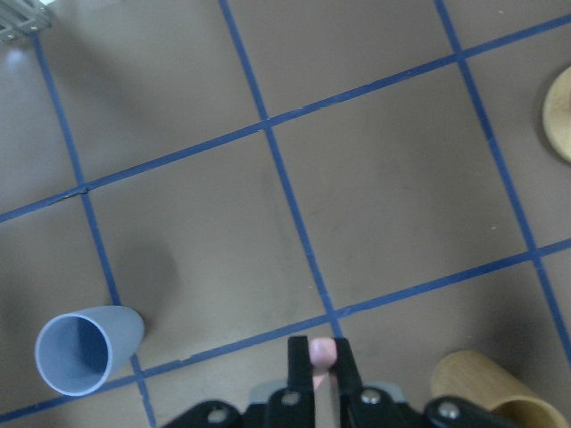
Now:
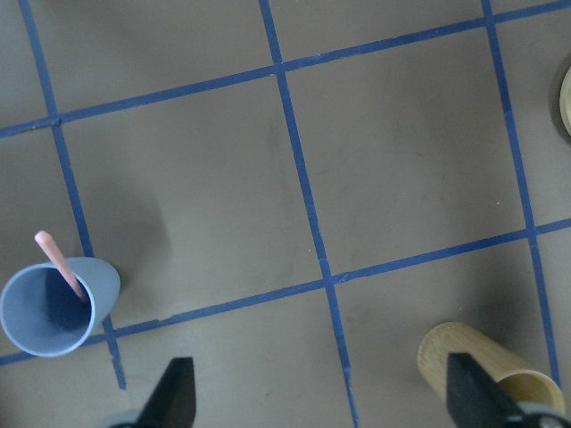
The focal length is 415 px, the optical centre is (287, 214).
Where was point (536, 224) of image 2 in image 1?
[538, 245]
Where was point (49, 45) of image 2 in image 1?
[78, 129]
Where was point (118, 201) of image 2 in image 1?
[138, 254]
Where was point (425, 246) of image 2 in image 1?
[423, 275]
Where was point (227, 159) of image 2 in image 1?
[228, 209]
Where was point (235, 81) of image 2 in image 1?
[231, 140]
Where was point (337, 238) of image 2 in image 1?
[336, 274]
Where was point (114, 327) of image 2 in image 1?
[142, 368]
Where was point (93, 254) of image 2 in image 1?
[120, 302]
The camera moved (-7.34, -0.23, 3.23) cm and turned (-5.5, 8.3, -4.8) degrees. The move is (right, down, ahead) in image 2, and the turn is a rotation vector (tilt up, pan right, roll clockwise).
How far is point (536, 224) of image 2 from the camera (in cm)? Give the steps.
Same point in image 1: (538, 245)
Lens distortion: small
Corrected for the turn = (538, 245) rotated by (5.5, -8.3, 4.8) degrees = (460, 221)
Disparity in x = 460 − 536 = -76 px
Pixels from centre = 460 − 287 = 173 px
Depth = (focal length × move right − pixels from centre × move ahead) / disparity = (415 × (-7.34) − 173 × 3.23) / (-76) = (-3046.1 − 558.79) / (-76) = -3604.89 / (-76) = 47.4 cm
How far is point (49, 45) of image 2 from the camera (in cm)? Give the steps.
Same point in image 1: (78, 129)
Lens distortion: small
Corrected for the turn = (78, 129) rotated by (5.5, -8.3, 4.8) degrees = (-1, 54)
Disparity in x = -1 − 49 = -50 px
Pixels from centre = -1 − 287 = -288 px
Depth = (focal length × move right − pixels from centre × move ahead) / disparity = (415 × (-7.34) − (-288) × 3.23) / (-50) = (-3046.1 − (-930.24)) / (-50) = -2115.86 / (-50) = 42.3 cm
